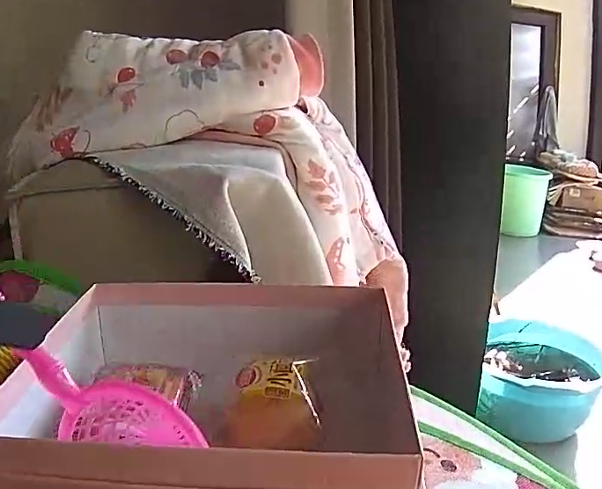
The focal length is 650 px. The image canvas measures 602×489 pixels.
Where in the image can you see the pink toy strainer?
[132, 415]

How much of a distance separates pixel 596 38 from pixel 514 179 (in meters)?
1.28

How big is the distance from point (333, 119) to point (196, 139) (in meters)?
0.23

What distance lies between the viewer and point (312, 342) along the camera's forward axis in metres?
0.43

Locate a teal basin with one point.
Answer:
(539,391)

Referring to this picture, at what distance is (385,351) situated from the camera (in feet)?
1.24

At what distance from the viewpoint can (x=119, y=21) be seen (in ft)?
4.29

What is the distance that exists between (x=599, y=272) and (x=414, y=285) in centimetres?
179.8

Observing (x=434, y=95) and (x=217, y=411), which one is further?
(x=434, y=95)

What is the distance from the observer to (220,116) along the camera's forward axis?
61.5 centimetres

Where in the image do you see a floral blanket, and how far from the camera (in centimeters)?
[185, 94], 61.0 centimeters

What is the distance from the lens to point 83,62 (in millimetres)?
648

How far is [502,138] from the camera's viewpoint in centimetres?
111.8

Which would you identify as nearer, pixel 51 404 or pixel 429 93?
pixel 51 404

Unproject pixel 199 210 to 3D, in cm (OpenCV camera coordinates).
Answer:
(-7.8, -2.7, 50.6)

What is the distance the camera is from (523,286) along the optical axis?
240.3 centimetres

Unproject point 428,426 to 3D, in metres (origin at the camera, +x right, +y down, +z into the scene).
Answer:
(0.080, 0.110, 0.390)

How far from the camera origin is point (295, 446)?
0.32 m

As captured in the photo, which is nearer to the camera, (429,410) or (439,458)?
(439,458)

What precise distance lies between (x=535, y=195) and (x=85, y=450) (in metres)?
3.20
